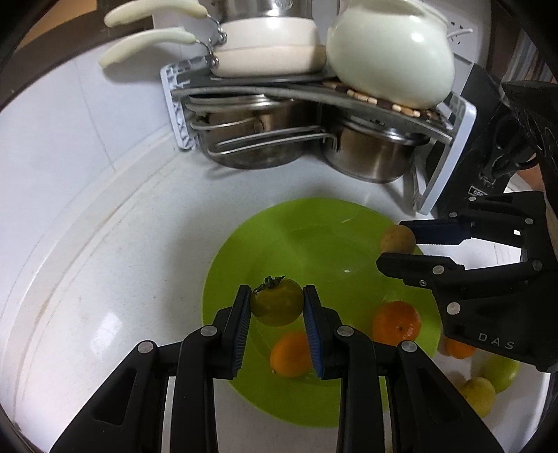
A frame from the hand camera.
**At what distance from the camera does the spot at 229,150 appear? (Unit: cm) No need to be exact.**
21 cm

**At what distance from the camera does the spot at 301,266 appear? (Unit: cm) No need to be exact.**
20 cm

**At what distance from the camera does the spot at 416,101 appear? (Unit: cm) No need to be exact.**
15 cm

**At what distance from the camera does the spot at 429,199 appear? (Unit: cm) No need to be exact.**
21 cm

